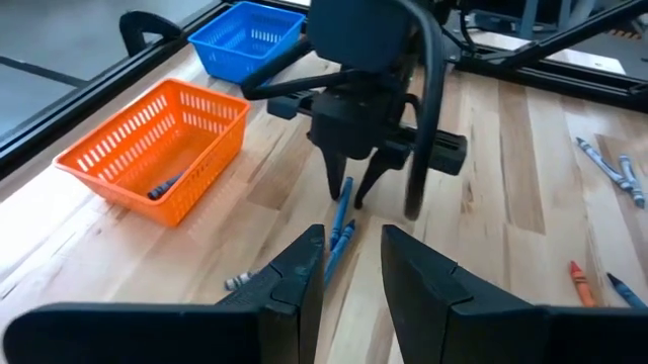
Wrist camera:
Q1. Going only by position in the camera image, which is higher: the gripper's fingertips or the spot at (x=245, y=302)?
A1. the gripper's fingertips

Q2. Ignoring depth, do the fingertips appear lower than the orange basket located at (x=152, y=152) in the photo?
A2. yes

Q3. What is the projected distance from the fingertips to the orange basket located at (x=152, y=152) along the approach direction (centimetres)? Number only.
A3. 25.9

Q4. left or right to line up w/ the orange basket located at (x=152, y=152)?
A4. left

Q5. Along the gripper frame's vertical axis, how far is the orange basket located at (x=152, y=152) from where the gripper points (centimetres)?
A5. 3.5 down

